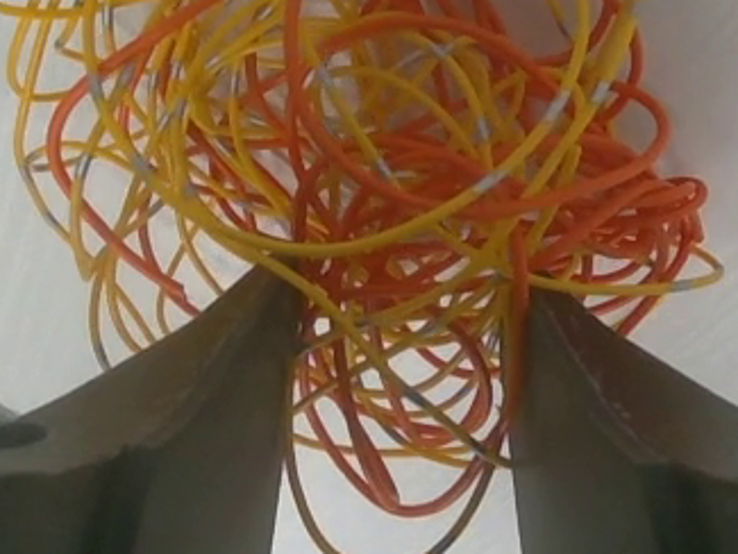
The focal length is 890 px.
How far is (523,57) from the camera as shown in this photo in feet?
0.441

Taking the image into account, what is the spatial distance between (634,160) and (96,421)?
9.4 cm

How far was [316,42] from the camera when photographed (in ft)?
0.441

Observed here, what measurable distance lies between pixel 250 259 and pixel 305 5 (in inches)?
1.67

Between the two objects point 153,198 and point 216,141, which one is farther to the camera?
point 153,198

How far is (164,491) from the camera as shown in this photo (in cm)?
7.5

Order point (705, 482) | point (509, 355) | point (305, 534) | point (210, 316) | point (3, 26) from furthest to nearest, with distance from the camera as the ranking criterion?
point (305, 534) > point (3, 26) > point (509, 355) > point (210, 316) > point (705, 482)

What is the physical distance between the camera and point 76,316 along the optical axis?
21.0 cm

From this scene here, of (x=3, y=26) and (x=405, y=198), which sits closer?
(x=405, y=198)

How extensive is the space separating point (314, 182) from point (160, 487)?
7.4cm

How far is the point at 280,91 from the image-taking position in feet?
0.487

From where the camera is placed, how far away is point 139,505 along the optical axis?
0.224ft

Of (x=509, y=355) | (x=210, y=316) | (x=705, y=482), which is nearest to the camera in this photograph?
(x=705, y=482)

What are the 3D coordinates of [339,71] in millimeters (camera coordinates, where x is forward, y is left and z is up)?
(140, 5, 33)

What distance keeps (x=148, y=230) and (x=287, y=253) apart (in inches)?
2.48

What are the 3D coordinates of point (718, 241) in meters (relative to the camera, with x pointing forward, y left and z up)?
(0.157, -0.063, 0.006)

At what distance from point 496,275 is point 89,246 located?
0.100 meters

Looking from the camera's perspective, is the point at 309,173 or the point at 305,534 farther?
the point at 305,534

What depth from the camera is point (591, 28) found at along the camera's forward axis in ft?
0.448

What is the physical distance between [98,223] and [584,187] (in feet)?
0.335

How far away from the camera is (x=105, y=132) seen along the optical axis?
0.173m

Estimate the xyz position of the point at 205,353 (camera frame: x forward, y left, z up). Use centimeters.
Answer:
(10.2, 1.8, -0.8)

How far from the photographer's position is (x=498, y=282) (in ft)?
0.460
